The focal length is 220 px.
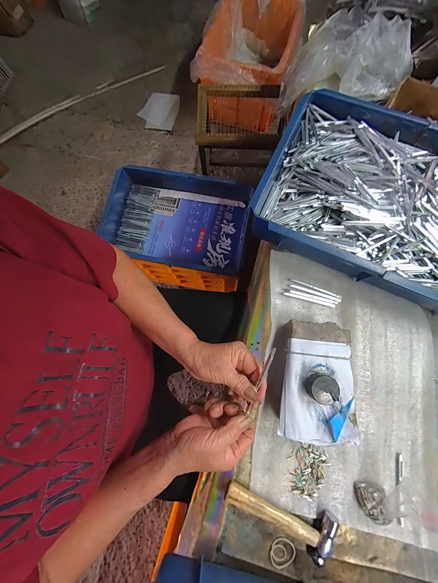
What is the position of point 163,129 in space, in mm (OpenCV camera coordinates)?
(-266, -777, 1059)

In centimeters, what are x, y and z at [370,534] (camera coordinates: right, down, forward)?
(21.3, 34.4, 31.3)

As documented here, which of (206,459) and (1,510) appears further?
(206,459)

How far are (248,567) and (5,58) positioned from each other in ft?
6.247

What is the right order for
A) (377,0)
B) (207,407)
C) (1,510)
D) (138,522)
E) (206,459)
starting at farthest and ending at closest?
(138,522), (377,0), (207,407), (206,459), (1,510)

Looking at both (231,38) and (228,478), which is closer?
(228,478)

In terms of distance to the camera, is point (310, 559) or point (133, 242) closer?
point (310, 559)

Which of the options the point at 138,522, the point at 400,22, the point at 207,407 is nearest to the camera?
the point at 207,407

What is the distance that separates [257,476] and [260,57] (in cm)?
152.2

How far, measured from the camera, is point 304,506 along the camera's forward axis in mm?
323

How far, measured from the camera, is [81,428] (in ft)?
0.715

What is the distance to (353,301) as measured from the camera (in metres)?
0.374

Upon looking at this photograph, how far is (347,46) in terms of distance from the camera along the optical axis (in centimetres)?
42.5

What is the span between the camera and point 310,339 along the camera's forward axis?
0.334m

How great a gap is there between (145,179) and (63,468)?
70.5cm

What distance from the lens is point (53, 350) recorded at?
19.3 cm

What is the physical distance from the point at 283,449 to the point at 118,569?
2.820 ft

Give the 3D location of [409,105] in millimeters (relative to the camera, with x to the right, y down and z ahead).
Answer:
(352, -345, 410)

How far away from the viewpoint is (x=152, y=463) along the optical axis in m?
0.263

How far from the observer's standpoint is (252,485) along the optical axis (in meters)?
0.330

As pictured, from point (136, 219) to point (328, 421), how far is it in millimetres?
689

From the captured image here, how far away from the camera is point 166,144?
1.007 m

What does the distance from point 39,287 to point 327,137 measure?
46.9cm
